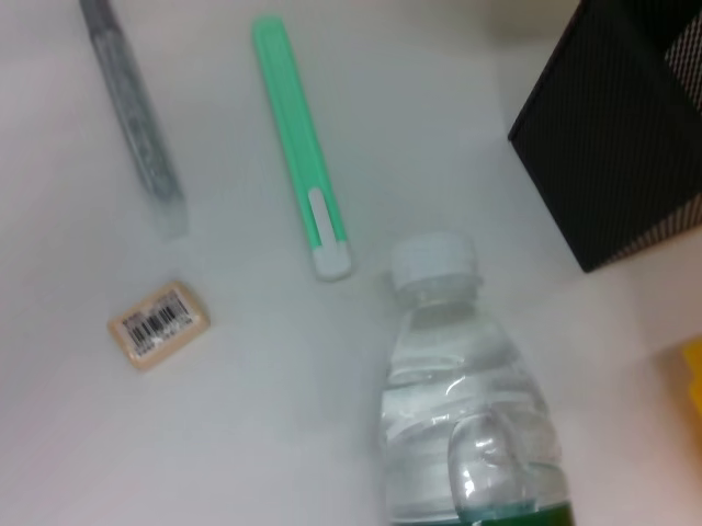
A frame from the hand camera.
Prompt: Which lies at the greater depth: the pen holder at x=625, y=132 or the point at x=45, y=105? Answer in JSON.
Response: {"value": "point at x=45, y=105"}

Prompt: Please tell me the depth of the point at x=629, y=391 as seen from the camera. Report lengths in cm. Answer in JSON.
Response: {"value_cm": 27}

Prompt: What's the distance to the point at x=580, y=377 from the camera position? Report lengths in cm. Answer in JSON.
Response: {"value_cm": 27}

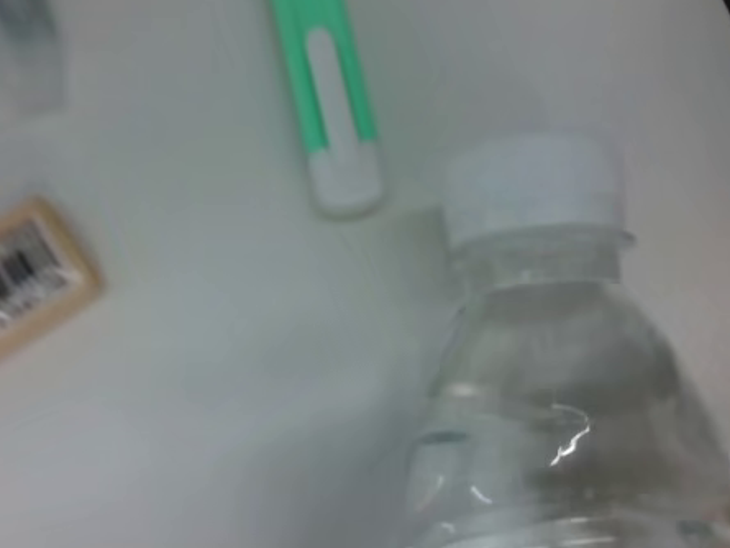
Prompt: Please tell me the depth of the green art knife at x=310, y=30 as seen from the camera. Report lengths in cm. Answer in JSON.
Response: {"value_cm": 21}

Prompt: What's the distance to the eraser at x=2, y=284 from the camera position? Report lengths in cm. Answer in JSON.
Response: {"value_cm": 19}

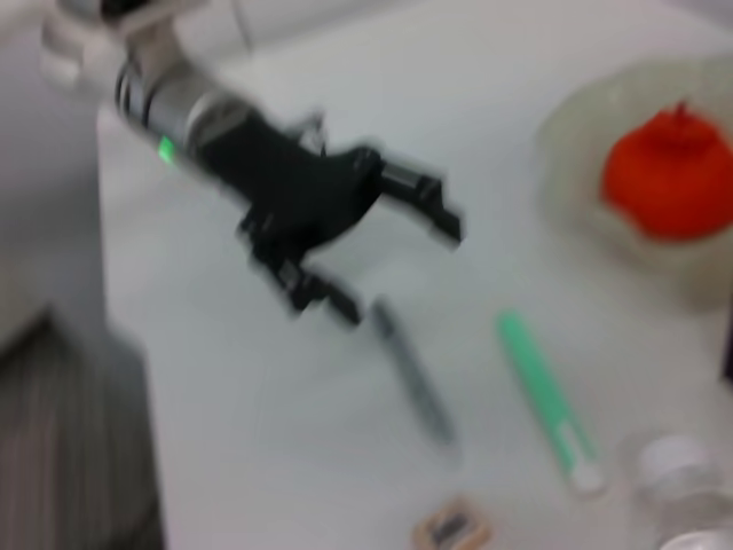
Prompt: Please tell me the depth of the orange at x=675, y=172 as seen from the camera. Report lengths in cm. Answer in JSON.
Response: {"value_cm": 43}

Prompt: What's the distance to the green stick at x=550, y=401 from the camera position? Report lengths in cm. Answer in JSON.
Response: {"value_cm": 39}

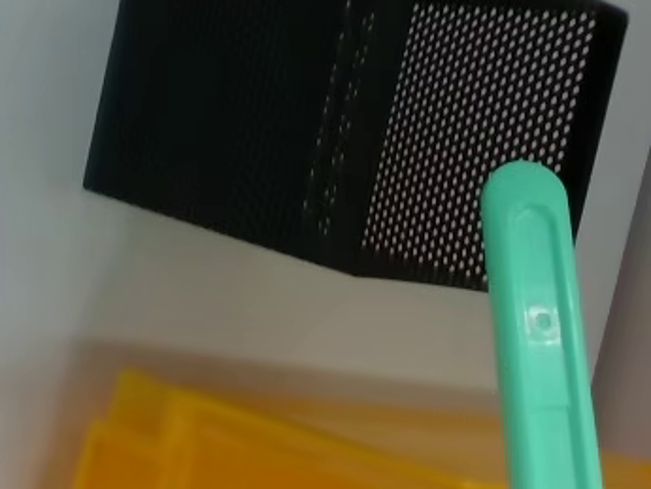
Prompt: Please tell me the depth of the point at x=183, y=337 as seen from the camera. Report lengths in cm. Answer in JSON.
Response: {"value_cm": 34}

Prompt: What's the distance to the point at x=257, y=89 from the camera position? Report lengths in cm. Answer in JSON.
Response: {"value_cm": 26}

